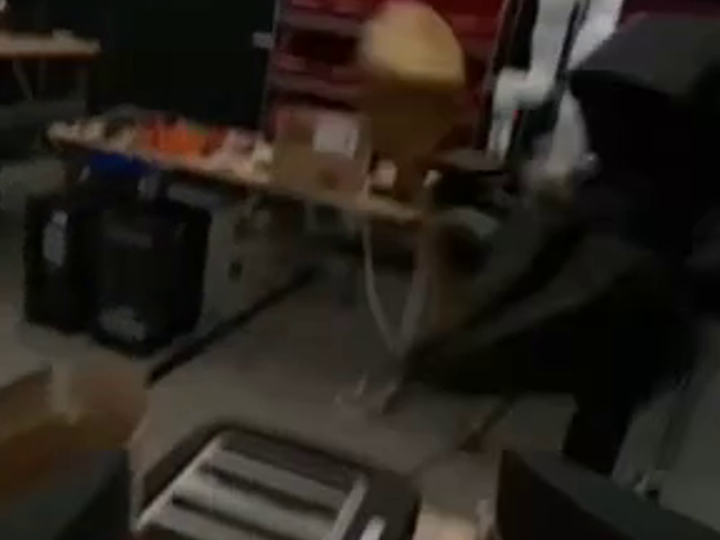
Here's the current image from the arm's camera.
Of the spot at pixel (323, 261) and the spot at pixel (353, 136), which has the smaller depth?
Options: the spot at pixel (323, 261) | the spot at pixel (353, 136)

the spot at pixel (353, 136)

Of the spot at pixel (293, 443) and the spot at pixel (661, 71), which has the smaller depth?
Options: the spot at pixel (661, 71) | the spot at pixel (293, 443)

the spot at pixel (661, 71)

Of the spot at pixel (196, 448) and the spot at pixel (526, 523), which has the smaller depth?
Options: the spot at pixel (196, 448) | the spot at pixel (526, 523)

the spot at pixel (526, 523)

I need to know if the spot at pixel (313, 111) is closer than 1.8 m to the camera.
Options: Yes | No

No

Give me the direct distance from the spot at pixel (353, 136) to the spot at pixel (313, 111).
Options: 0.17 m | 0.06 m | 0.29 m | 0.10 m

0.17 m

